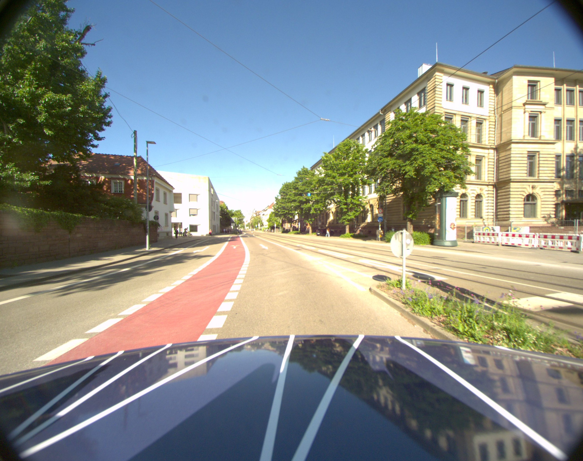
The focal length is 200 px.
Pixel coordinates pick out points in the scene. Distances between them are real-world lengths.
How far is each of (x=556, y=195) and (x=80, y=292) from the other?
43.6 meters

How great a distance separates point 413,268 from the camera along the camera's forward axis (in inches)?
322

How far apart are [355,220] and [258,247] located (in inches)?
798

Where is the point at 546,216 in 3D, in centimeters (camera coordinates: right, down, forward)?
(2975, -185, 2395)

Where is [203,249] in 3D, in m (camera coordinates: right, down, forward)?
(-7.51, 1.44, 17.25)

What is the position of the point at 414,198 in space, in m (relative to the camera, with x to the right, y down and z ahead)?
(11.74, -3.31, 19.70)

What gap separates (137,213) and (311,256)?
1679cm

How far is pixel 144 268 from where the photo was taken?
31.8 feet

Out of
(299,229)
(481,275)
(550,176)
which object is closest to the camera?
(481,275)

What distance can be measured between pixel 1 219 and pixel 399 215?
109 feet

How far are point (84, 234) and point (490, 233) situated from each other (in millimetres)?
29835

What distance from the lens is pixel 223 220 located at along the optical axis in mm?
79466

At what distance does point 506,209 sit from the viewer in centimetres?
2409

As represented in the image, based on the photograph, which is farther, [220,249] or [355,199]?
[355,199]

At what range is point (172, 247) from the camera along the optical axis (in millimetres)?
19991

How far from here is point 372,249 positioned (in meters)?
15.7

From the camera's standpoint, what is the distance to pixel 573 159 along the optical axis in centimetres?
2486

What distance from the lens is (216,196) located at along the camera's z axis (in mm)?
62055

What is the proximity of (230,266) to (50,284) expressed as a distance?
20.4 feet

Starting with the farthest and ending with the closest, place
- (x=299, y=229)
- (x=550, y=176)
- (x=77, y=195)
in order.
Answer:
(x=299, y=229), (x=550, y=176), (x=77, y=195)

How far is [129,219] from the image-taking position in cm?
1793

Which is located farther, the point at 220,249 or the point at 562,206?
the point at 562,206

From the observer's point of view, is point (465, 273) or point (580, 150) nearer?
point (465, 273)
